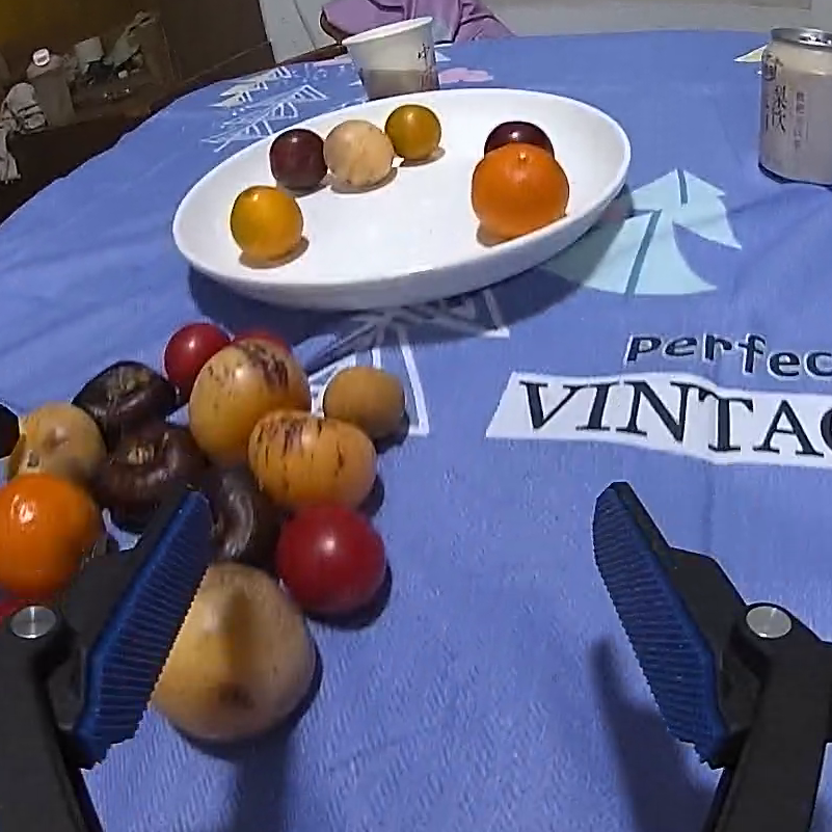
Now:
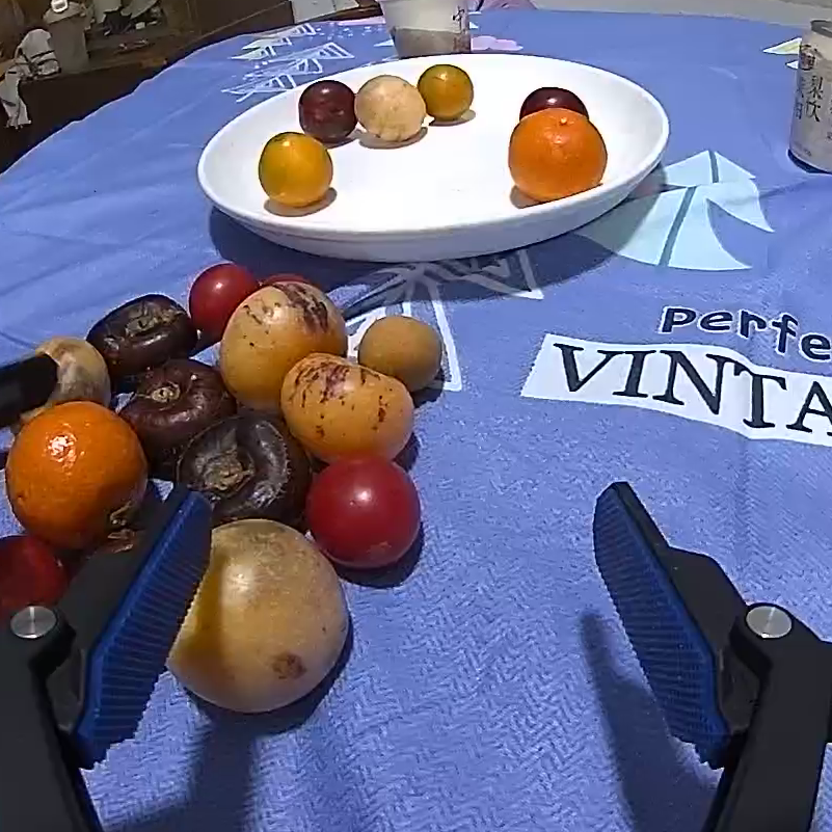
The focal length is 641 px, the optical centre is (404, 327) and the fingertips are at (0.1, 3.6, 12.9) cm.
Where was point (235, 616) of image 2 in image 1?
[211, 654]
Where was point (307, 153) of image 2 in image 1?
[277, 205]
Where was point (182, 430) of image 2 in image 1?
[159, 488]
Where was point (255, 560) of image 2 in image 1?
[228, 602]
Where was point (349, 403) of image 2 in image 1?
[309, 454]
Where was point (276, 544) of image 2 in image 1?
[248, 588]
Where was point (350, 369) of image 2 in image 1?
[308, 422]
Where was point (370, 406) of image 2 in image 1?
[329, 456]
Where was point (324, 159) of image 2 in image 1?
[294, 210]
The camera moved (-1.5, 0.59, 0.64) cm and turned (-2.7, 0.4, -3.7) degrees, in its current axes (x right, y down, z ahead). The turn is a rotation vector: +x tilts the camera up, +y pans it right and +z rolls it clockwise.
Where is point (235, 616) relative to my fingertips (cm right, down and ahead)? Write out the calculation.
Match in image 1: (211, 654)
Lens distortion: too large to triangulate
Estimated depth ≈ 12.2 cm
Right of the camera ≈ -3.6 cm
Down from the camera ≈ 6.1 cm
From the fingertips = (right, down, depth) - fingertips = (-3.6, 6.1, 12.2) - (0.1, 3.6, 12.9) = (-3.7, 2.5, -0.7) cm
Would the fingertips close on that exact spot? no
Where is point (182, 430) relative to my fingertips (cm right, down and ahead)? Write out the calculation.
Match in image 1: (159, 488)
Lens distortion: too large to triangulate
Estimated depth ≈ 19.4 cm
Right of the camera ≈ -7.1 cm
Down from the camera ≈ 3.3 cm
From the fingertips = (right, down, depth) - fingertips = (-7.1, 3.3, 19.4) - (0.1, 3.6, 12.9) = (-7.2, -0.3, 6.5) cm
Would the fingertips close on that exact spot? no
